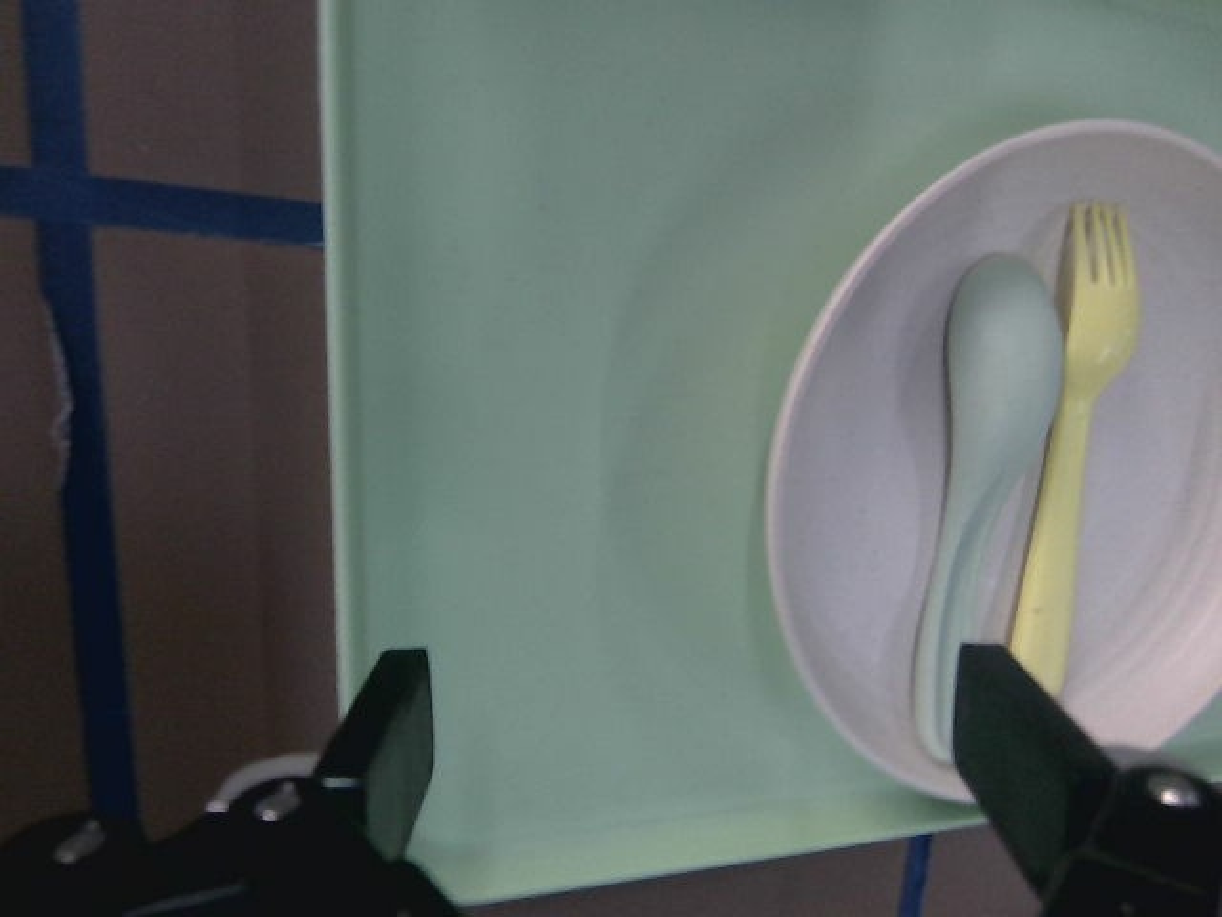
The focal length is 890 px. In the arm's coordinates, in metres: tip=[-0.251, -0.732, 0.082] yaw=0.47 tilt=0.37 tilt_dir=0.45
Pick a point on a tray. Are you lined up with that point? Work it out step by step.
Tray: at (600, 209)
Going straight down, the gripper lands at: (564, 543)
Gap right in the picture ≈ 0.013 m
Gap up in the picture ≈ 0.084 m
Picture right, in the arm's axes = (cos(yaw), sin(yaw)) = (cos(0.47), sin(0.47)) = (0.892, 0.453)
Picture up, in the arm's axes = (-sin(yaw), cos(yaw)) = (-0.453, 0.892)
Move = gap right × picture right + gap up × picture up = 0.013 × (0.892, 0.453) + 0.084 × (-0.453, 0.892) = (-0.026, 0.081) m
Target = tip + move = (-0.251, -0.732) + (-0.026, 0.081) = (-0.277, -0.651) m
Distance to move = √((-0.026)² + 0.081²) = 0.085 m
Lined up (within 0.02 m)? 0.085 ≥ 0.02, so no
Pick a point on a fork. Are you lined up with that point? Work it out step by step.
Fork: at (1096, 291)
Going straight down, the gripper lands at: (564, 543)
Gap right in the picture ≈ 0.155 m
Gap up in the picture ≈ 0.060 m
Picture right, in the arm's axes = (cos(yaw), sin(yaw)) = (cos(0.47), sin(0.47)) = (0.892, 0.453)
Picture up, in the arm's axes = (-sin(yaw), cos(yaw)) = (-0.453, 0.892)
Move = gap right × picture right + gap up × picture up = 0.155 × (0.892, 0.453) + 0.060 × (-0.453, 0.892) = (0.111, 0.124) m
Target = tip + move = (-0.251, -0.732) + (0.111, 0.124) = (-0.140, -0.608) m
Distance to move = √(0.111² + 0.124²) = 0.166 m
Lined up (within 0.02 m)? 0.166 ≥ 0.02, so no
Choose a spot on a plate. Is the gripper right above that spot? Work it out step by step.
Plate: at (860, 440)
Going straight down, the gripper lands at: (564, 543)
Gap right in the picture ≈ 0.086 m
Gap up in the picture ≈ 0.021 m
Picture right, in the arm's axes = (cos(yaw), sin(yaw)) = (cos(0.47), sin(0.47)) = (0.892, 0.453)
Picture up, in the arm's axes = (-sin(yaw), cos(yaw)) = (-0.453, 0.892)
Move = gap right × picture right + gap up × picture up = 0.086 × (0.892, 0.453) + 0.021 × (-0.453, 0.892) = (0.067, 0.058) m
Target = tip + move = (-0.251, -0.732) + (0.067, 0.058) = (-0.184, -0.674) m
Distance to move = √(0.067² + 0.058²) = 0.089 m
Lined up (within 0.02 m)? 0.089 ≥ 0.02, so no
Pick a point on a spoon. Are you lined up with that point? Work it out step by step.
Spoon: at (1003, 329)
Going straight down, the gripper lands at: (564, 543)
Gap right in the picture ≈ 0.122 m
Gap up in the picture ≈ 0.052 m
Picture right, in the arm's axes = (cos(yaw), sin(yaw)) = (cos(0.47), sin(0.47)) = (0.892, 0.453)
Picture up, in the arm's axes = (-sin(yaw), cos(yaw)) = (-0.453, 0.892)
Move = gap right × picture right + gap up × picture up = 0.122 × (0.892, 0.453) + 0.052 × (-0.453, 0.892) = (0.085, 0.102) m
Target = tip + move = (-0.251, -0.732) + (0.085, 0.102) = (-0.166, -0.630) m
Distance to move = √(0.085² + 0.102²) = 0.133 m
Lined up (within 0.02 m)? 0.133 ≥ 0.02, so no
